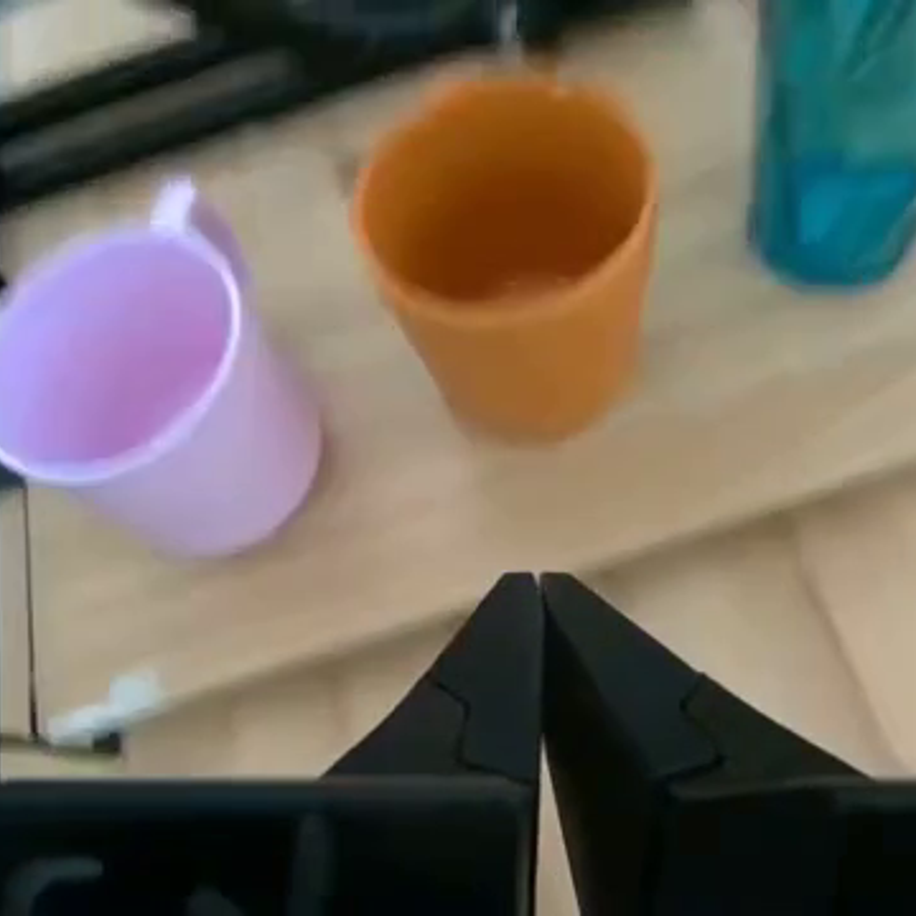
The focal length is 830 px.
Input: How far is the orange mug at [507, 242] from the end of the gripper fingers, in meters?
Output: Approximately 0.204 m.
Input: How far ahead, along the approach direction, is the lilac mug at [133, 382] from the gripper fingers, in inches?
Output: Approximately 7.0 in.
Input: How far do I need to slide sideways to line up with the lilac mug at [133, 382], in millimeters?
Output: 126 mm left.
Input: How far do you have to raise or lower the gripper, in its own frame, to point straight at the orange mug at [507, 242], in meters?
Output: 0.027 m up.
